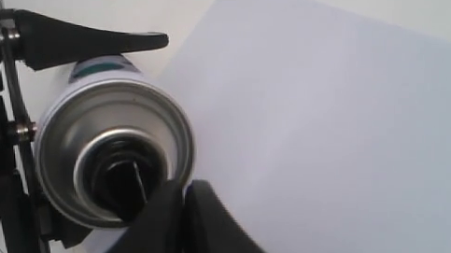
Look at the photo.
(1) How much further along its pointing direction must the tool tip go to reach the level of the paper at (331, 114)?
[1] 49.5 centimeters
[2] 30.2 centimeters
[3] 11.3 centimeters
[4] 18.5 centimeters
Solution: [3] 11.3 centimeters
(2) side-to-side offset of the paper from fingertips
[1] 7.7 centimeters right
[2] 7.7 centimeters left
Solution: [1] 7.7 centimeters right
